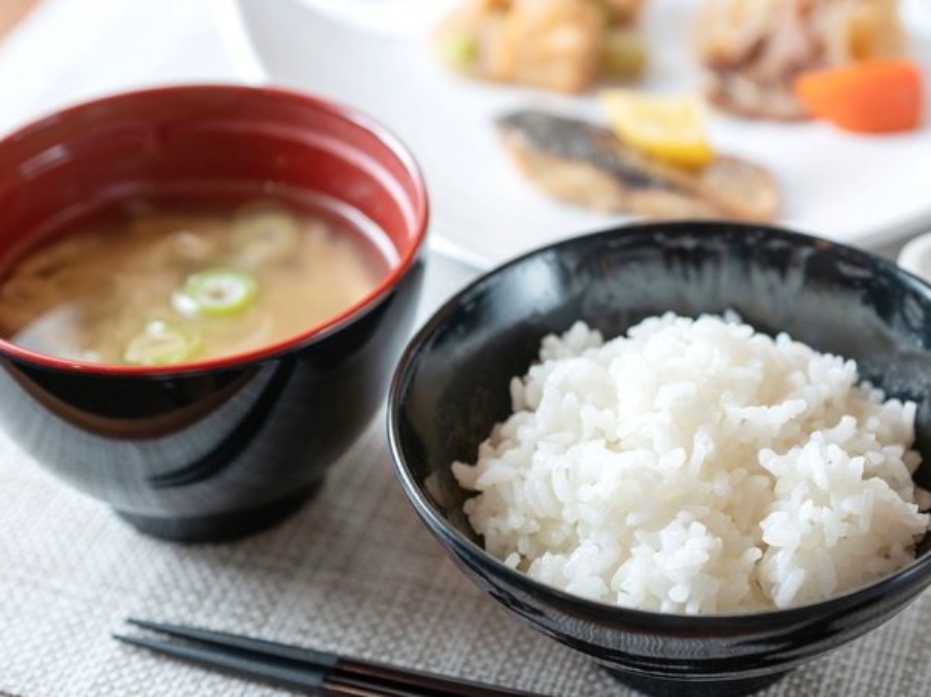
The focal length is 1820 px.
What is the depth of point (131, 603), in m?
0.37
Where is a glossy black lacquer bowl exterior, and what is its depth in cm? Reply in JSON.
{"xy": [771, 303], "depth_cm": 37.8}
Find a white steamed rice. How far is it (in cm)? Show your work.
Position in the image: (697, 468)
Edge pixels: (457, 463), (928, 496)
Size in pixels = sqrt((928 - 457)**2 + (496 - 463)**2) = 472 px
Actual size ~ 8.8 cm
Distance = focal length * actual size / size in pixels = 1820 * 8.8 / 472 = 33.9 cm
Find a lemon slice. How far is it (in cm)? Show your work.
Position in the image: (660, 126)
Edge pixels: (600, 99), (713, 151)
Size in pixels = sqrt((713 - 600)**2 + (151 - 99)**2) = 124 px
Actual size ~ 3.4 cm
Distance = focal length * actual size / size in pixels = 1820 * 3.4 / 124 = 49.9 cm
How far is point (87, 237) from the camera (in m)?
0.41
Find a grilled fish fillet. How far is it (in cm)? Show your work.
Position in the image: (630, 175)
Edge pixels: (504, 143), (777, 206)
Size in pixels = sqrt((777 - 504)**2 + (206 - 143)**2) = 280 px
Actual size ~ 7.4 cm
Distance = focal length * actual size / size in pixels = 1820 * 7.4 / 280 = 48.1 cm
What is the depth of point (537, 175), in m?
0.48
